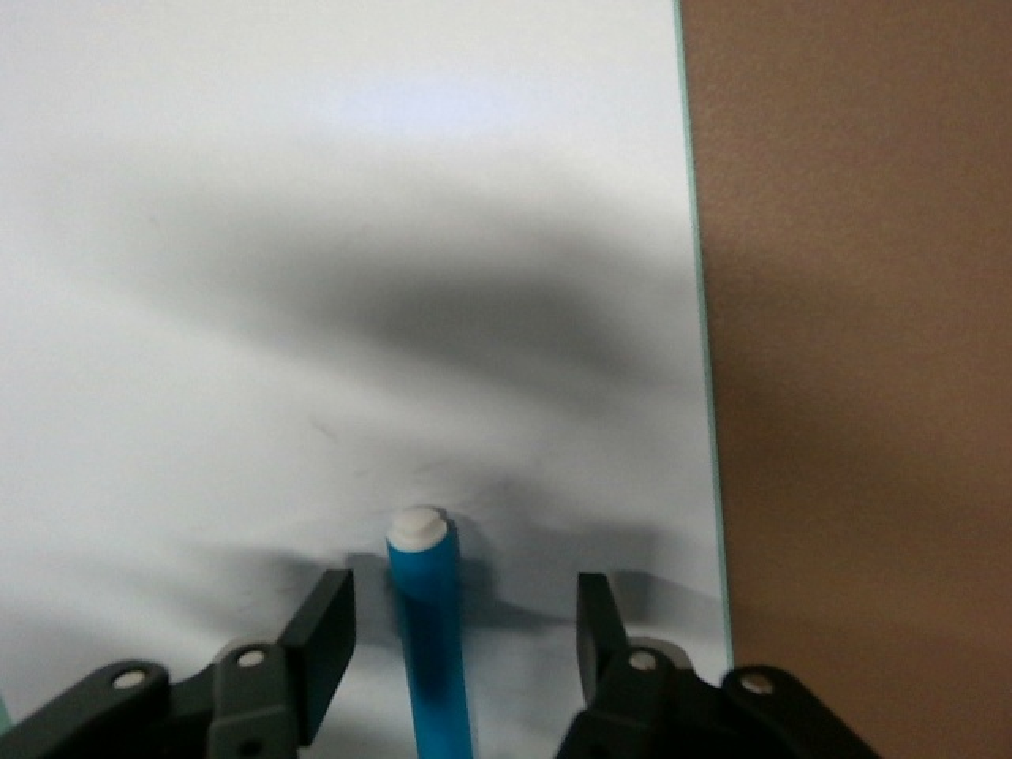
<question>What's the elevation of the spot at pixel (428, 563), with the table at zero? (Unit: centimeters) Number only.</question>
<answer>1.6</answer>
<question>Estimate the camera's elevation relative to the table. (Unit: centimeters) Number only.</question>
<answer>14.9</answer>
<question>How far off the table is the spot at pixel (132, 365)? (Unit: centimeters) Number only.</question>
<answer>0.0</answer>
